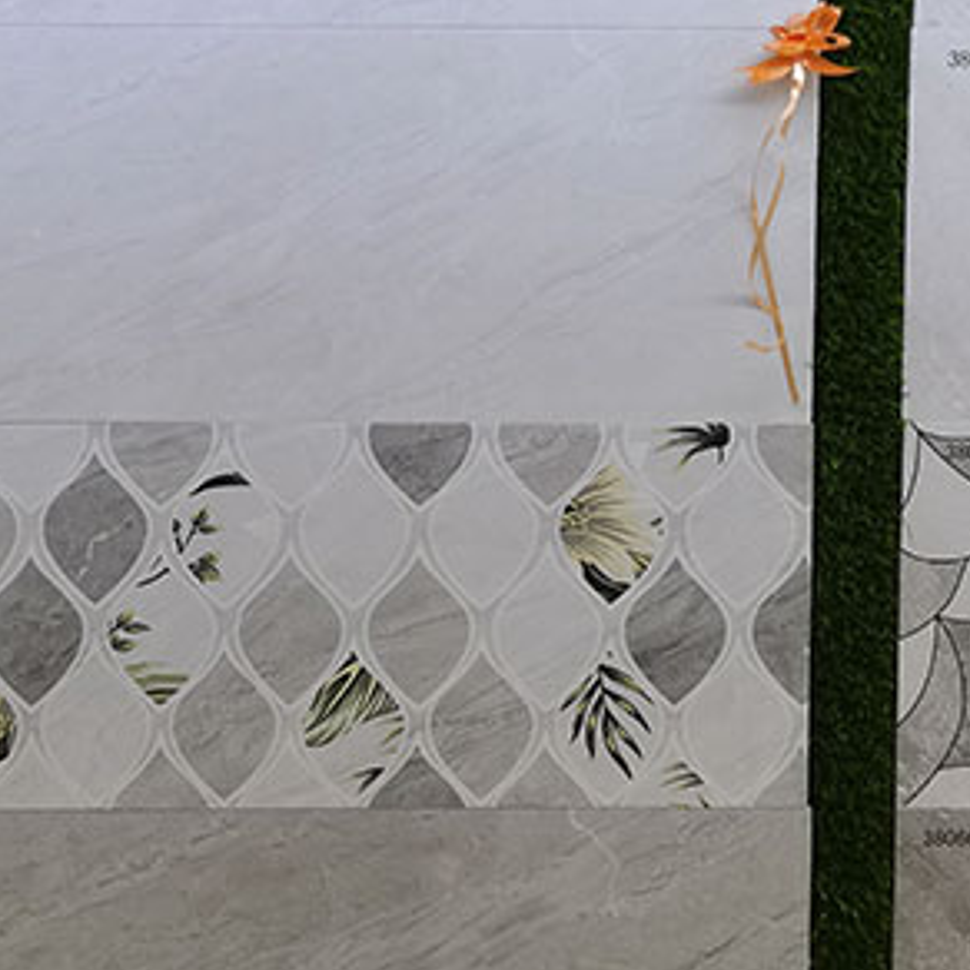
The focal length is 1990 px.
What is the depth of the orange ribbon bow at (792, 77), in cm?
148.3
